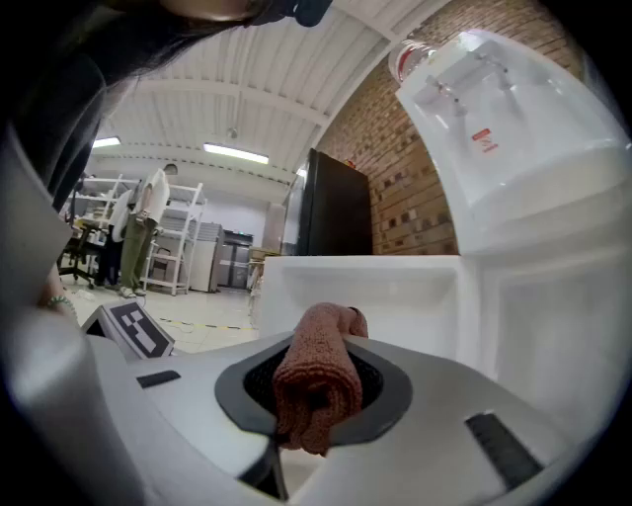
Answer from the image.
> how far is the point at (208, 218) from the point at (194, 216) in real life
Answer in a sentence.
I'd say 1522 millimeters.
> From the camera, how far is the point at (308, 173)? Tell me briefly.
Estimated at 679 millimeters.
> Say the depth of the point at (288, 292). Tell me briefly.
222 millimeters from the camera.
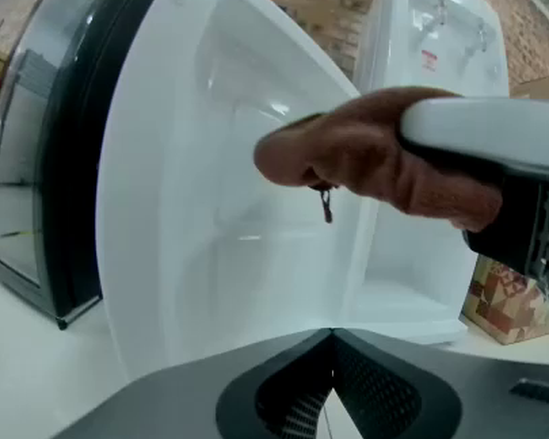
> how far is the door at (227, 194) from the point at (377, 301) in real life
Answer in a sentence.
I'd say 376 millimeters.
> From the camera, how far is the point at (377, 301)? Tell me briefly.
Estimated at 373 millimeters.
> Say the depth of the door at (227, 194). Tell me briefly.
173 millimeters from the camera.
